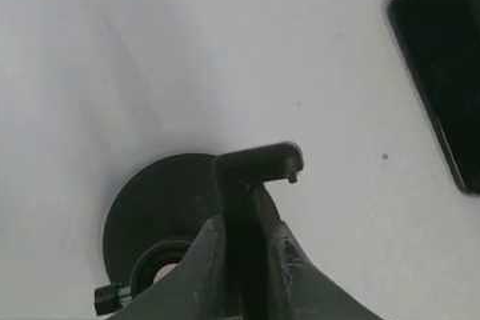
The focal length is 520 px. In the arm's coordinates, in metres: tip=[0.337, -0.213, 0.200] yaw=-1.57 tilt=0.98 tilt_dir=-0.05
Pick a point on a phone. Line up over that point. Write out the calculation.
Phone: pixel (446, 20)
Going straight down, the gripper lands at: (247, 219)
Gap right in the image ≈ 0.146 m
Gap up in the image ≈ 0.129 m
Image right, in the arm's axes = (cos(yaw), sin(yaw)) = (cos(-1.57), sin(-1.57)) = (0.001, -1.000)
Image up, in the arm's axes = (-sin(yaw), cos(yaw)) = (1.000, 0.001)
Move = gap right × image right + gap up × image up = 0.146 × (0.001, -1.000) + 0.129 × (1.000, 0.001) = (0.129, -0.146) m
New position = tip + move = (0.337, -0.213) + (0.129, -0.146) = (0.466, -0.359) m
Distance to move = √(0.129² + (-0.146)²) = 0.195 m
Lined up before the move (within 0.02 m)? 0.195 ≥ 0.02, so no
